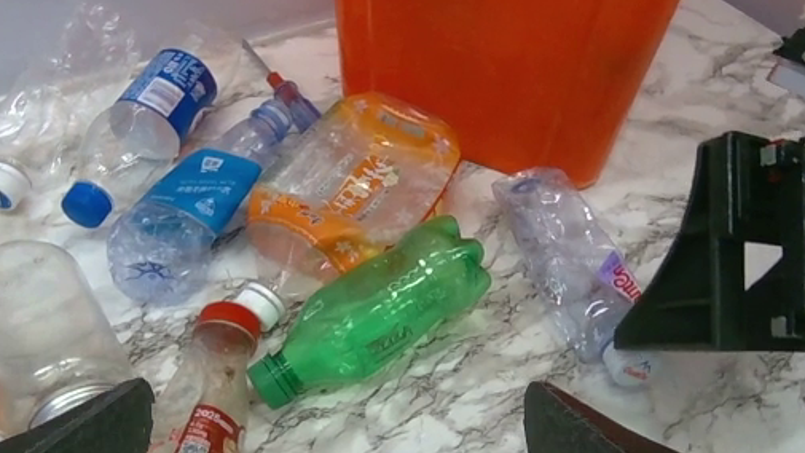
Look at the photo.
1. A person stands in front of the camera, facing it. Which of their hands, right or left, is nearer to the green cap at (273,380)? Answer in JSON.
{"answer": "right"}
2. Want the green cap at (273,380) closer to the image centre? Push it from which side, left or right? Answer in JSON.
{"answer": "left"}
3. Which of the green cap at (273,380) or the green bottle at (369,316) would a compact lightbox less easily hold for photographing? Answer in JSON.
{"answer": "the green bottle"}
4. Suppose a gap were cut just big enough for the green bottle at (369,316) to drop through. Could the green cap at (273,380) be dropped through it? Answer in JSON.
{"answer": "yes"}
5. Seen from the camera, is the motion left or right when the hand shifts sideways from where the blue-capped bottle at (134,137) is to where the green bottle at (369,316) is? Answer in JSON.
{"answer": "right"}
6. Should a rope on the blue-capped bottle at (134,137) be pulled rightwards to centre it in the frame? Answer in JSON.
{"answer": "yes"}
